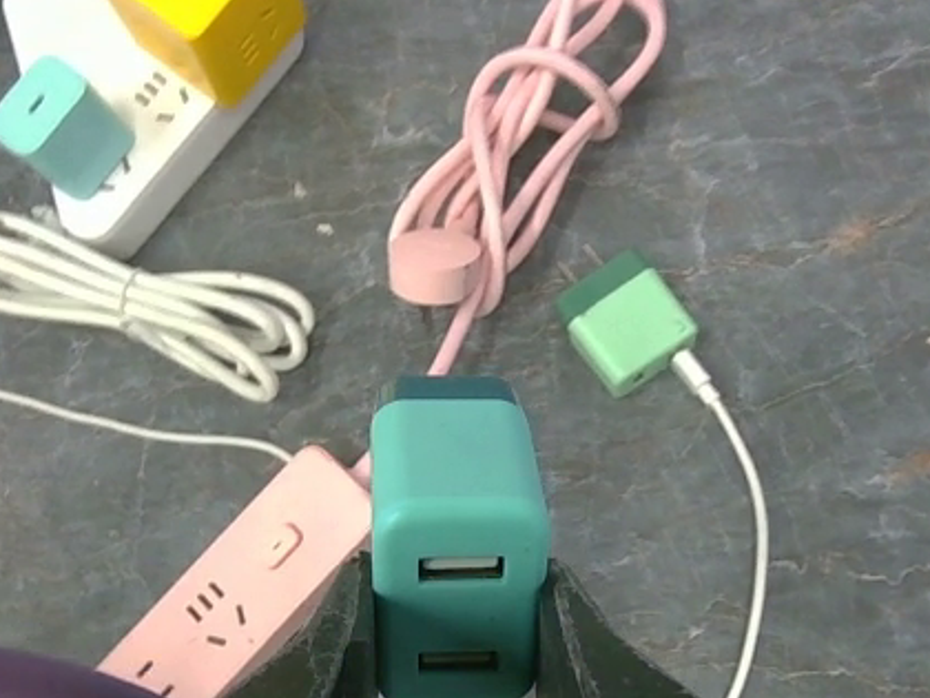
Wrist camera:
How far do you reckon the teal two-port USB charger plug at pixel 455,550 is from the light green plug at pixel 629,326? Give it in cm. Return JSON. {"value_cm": 23.1}
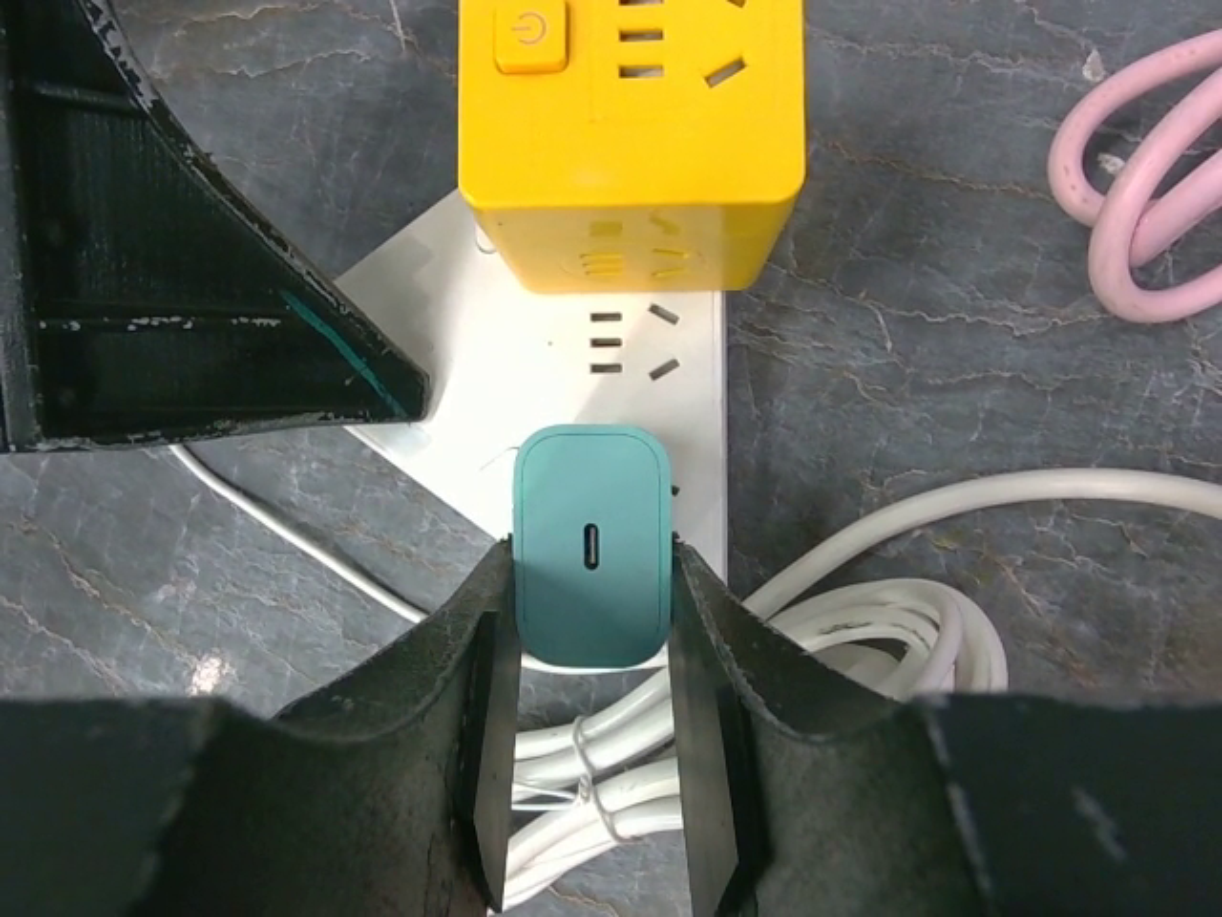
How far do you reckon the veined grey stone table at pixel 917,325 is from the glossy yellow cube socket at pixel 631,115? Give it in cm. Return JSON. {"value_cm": 10.6}
